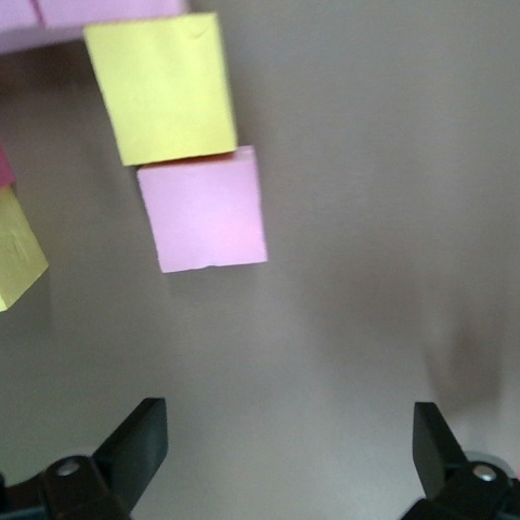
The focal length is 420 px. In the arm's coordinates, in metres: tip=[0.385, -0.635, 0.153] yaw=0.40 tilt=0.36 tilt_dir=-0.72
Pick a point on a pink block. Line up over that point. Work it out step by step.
Pink block: at (202, 200)
Where the gripper would land: (266, 263)
Offset right in the image ≈ -0.034 m
Offset up in the image ≈ 0.063 m
Image right, in the arm's axes = (cos(yaw), sin(yaw)) = (cos(0.40), sin(0.40)) = (0.921, 0.389)
Image up, in the arm's axes = (-sin(yaw), cos(yaw)) = (-0.389, 0.921)
Move = offset right * image right + offset up * image up = -0.034 * (0.921, 0.389) + 0.063 * (-0.389, 0.921) = (-0.056, 0.045) m
Target = tip + move = (0.385, -0.635) + (-0.056, 0.045) = (0.329, -0.590) m
Length of the move = sqrt((-0.056)^2 + 0.045^2) = 0.072 m
Lined up to begin with (within 0.02 m)? 0.072 >= 0.02, so no
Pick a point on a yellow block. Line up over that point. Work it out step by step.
Yellow block: at (160, 73)
Where the gripper would land: (266, 263)
Offset right in the image ≈ -0.045 m
Offset up in the image ≈ 0.128 m
Image right, in the arm's axes = (cos(yaw), sin(yaw)) = (cos(0.40), sin(0.40)) = (0.921, 0.389)
Image up, in the arm's axes = (-sin(yaw), cos(yaw)) = (-0.389, 0.921)
Move = offset right * image right + offset up * image up = -0.045 * (0.921, 0.389) + 0.128 * (-0.389, 0.921) = (-0.091, 0.100) m
Target = tip + move = (0.385, -0.635) + (-0.091, 0.100) = (0.294, -0.535) m
Length of the move = sqrt((-0.091)^2 + 0.100^2) = 0.135 m
Lined up to begin with (within 0.02 m)? 0.135 >= 0.02, so no
